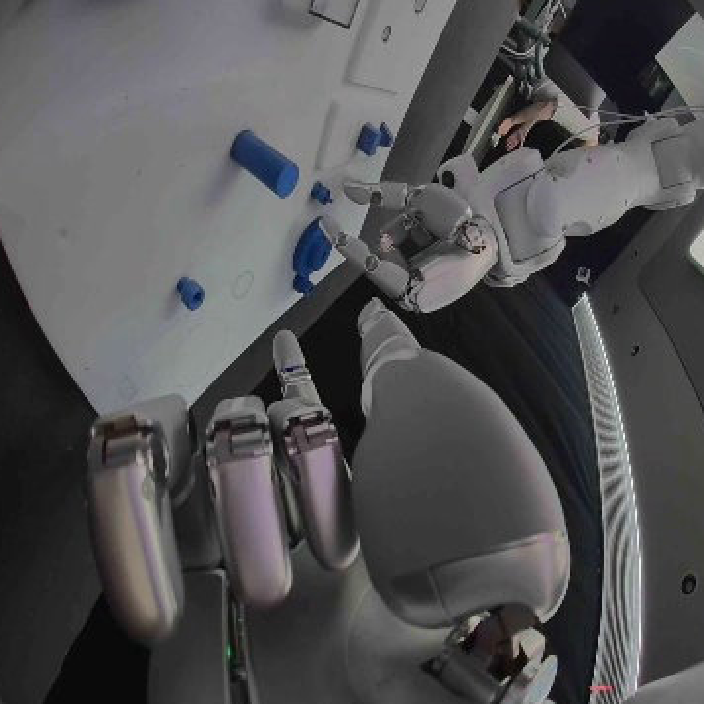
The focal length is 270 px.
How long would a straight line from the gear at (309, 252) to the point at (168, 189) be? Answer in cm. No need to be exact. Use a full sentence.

The Euclidean distance from the gear at (309, 252) to the point at (168, 189) measures 18 cm.

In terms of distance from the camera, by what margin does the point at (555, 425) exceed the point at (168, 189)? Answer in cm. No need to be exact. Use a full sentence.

The extra depth of the point at (555, 425) over the point at (168, 189) is 109 cm.

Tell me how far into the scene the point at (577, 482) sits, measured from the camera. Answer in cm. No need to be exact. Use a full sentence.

The depth at the point at (577, 482) is 102 cm.

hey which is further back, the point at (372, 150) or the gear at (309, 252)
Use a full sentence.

Looking at the point at (372, 150) and the gear at (309, 252), the one further back is the gear at (309, 252).

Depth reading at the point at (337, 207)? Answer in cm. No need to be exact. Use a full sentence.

Measured from the camera, the point at (337, 207) is 30 cm away.

